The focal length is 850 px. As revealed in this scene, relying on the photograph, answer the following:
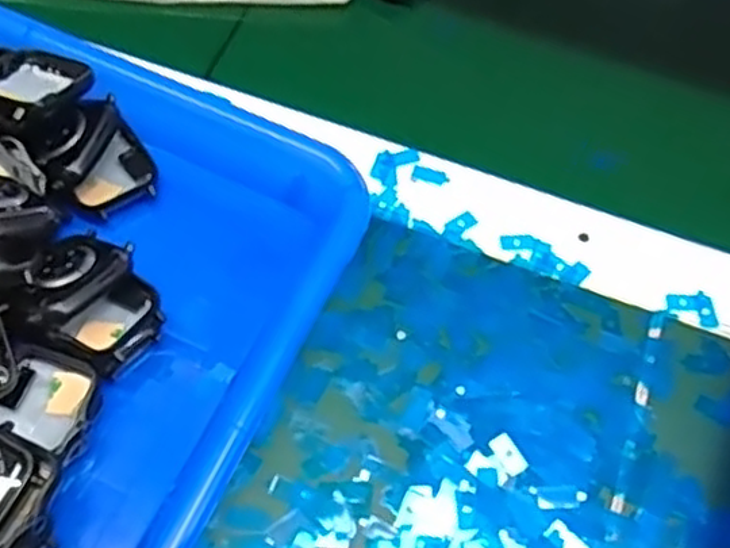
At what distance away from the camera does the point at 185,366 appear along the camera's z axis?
319 mm

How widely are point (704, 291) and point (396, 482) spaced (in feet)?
0.516

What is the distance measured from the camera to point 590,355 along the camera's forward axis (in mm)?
345

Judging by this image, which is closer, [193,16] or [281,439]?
[281,439]

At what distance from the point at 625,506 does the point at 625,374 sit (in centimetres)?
5.4

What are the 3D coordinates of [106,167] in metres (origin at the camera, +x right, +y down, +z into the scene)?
(-0.109, -0.045, 0.356)

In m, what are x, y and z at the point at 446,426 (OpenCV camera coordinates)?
(0.031, 0.058, 0.322)

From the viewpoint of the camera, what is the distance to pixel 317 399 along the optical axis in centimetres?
32.2

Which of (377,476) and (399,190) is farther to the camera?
(399,190)

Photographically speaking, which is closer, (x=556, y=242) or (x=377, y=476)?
(x=377, y=476)

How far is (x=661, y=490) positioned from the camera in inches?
12.66

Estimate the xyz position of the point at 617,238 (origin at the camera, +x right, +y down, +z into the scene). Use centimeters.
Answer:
(10.8, -1.4, 37.5)

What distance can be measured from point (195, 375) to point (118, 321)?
0.115 feet

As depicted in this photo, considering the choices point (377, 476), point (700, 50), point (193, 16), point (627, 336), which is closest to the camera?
point (377, 476)

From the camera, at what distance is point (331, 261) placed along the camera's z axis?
32.4 centimetres

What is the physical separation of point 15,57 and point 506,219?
216 millimetres

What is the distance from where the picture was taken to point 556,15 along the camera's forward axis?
99.6 cm

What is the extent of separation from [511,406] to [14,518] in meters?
0.183

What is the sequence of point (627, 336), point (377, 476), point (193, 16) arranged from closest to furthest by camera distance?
1. point (377, 476)
2. point (627, 336)
3. point (193, 16)

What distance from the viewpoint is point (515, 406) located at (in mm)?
328

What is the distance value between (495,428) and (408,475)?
0.126 feet

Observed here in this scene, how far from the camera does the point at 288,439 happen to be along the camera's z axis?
31.3cm

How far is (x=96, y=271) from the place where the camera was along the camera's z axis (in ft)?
0.985
